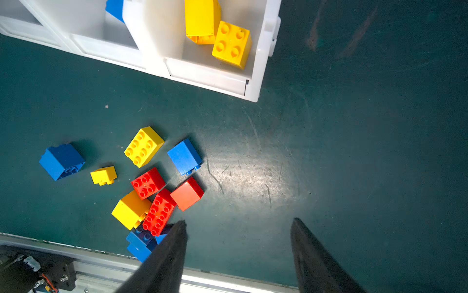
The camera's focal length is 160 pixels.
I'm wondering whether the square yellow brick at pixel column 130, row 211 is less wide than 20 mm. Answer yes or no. No
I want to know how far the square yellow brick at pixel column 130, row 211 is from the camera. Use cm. In camera coordinates, the square yellow brick at pixel column 130, row 211 has a depth of 24.4 cm.
